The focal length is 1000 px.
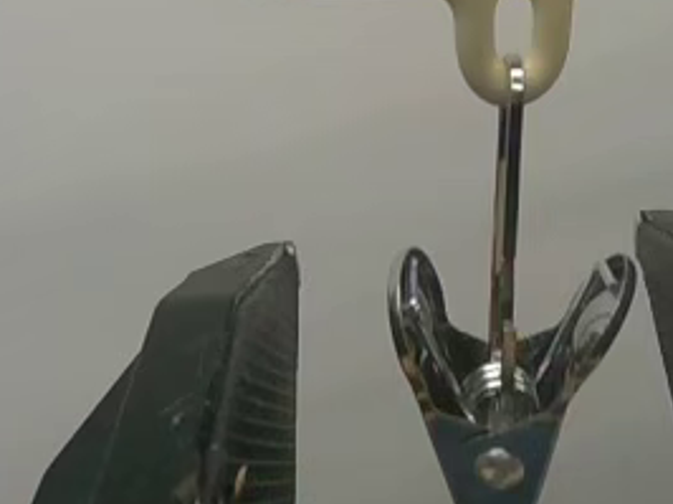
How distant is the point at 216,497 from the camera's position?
0.223ft

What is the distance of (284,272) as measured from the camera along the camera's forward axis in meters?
0.104

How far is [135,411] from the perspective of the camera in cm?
7.4

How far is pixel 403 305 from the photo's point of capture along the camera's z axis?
14.2 cm

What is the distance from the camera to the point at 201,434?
0.233ft

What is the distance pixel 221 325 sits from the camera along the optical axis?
81 millimetres

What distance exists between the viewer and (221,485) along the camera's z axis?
0.069 metres
